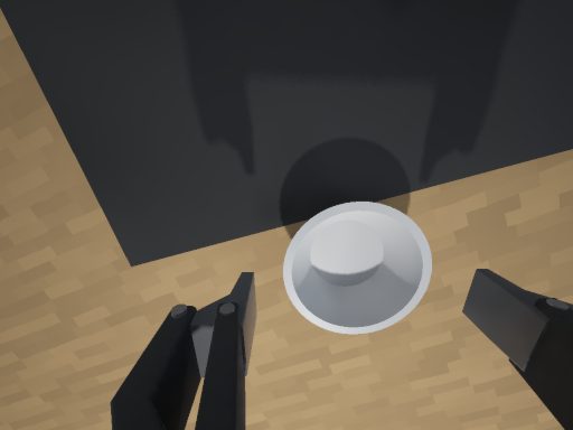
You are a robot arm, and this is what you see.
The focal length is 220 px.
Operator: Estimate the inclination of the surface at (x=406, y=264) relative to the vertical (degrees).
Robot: 25
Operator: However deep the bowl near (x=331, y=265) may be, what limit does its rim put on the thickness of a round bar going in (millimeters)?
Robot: 71
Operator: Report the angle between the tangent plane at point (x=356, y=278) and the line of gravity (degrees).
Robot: 88
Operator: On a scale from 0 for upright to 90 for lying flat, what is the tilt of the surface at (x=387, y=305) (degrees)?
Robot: 22
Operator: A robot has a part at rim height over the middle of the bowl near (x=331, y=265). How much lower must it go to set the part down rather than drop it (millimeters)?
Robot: 25
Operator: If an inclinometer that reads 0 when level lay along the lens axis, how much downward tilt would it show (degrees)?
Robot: 75
